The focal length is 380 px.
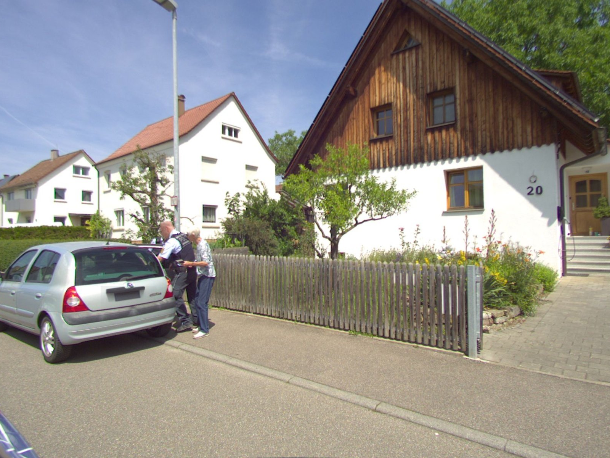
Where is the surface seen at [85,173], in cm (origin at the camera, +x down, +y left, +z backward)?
(-569, 2335, -3993)

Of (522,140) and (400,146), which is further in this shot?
(400,146)

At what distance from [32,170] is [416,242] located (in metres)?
45.7

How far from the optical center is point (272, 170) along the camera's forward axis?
28.7 m

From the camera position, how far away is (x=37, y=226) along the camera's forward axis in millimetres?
32446

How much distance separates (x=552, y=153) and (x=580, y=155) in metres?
2.95

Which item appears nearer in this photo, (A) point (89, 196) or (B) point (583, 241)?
(B) point (583, 241)

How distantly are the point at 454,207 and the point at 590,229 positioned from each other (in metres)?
4.95

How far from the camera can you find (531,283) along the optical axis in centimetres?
651

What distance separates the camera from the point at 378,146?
45.4 feet

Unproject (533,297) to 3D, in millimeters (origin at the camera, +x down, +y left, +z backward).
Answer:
(1103, -3786, -6409)

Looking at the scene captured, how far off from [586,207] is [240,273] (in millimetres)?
12587

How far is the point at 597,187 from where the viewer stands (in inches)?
556

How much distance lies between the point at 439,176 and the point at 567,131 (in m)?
3.81

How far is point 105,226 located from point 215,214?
9.15m

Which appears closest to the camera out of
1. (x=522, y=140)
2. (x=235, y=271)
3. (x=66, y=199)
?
(x=235, y=271)

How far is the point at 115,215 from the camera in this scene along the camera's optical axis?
27.1m

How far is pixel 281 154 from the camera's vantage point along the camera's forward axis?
43.7 meters

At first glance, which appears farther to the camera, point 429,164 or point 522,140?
point 429,164

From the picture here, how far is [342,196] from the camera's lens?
22.7 ft

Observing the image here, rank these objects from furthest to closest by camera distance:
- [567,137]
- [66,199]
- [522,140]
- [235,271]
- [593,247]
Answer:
[66,199] > [567,137] > [593,247] > [522,140] > [235,271]

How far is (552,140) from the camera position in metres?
10.6

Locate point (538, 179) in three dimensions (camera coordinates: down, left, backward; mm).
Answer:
(-1352, -6539, -10834)
